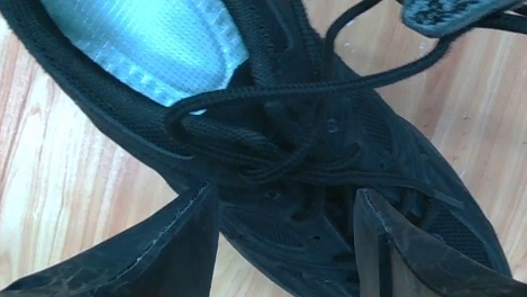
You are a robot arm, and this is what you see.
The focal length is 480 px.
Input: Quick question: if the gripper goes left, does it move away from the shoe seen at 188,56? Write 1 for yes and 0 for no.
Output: 0
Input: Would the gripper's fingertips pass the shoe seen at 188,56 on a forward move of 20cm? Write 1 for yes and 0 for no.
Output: 1
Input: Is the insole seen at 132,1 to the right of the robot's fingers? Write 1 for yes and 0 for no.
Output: 0
